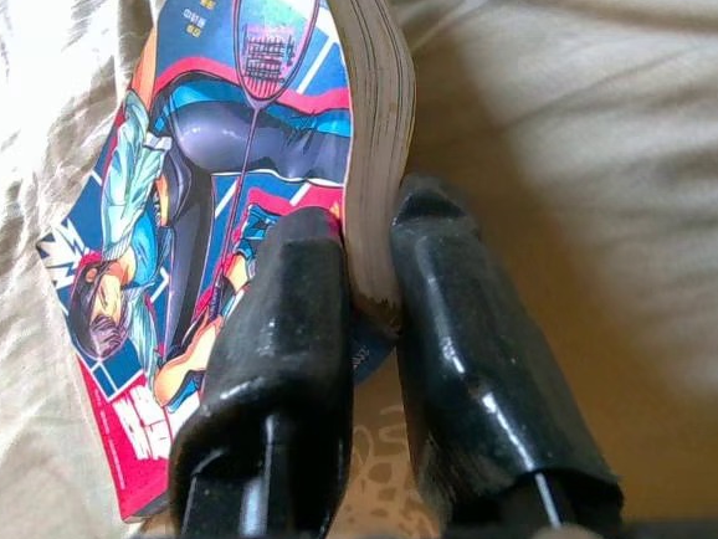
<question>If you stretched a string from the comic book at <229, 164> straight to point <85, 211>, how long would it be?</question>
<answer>approx. 135 millimetres</answer>
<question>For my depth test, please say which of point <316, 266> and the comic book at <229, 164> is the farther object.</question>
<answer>the comic book at <229, 164></answer>
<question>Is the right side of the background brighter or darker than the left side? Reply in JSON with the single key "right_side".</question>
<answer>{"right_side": "darker"}</answer>
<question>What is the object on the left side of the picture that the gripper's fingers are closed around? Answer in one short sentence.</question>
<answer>It is a thick paperback comic book with an illustrated cover.</answer>
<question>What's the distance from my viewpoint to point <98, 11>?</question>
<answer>approx. 246 millimetres</answer>
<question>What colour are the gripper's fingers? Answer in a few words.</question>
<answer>Shiny black.</answer>
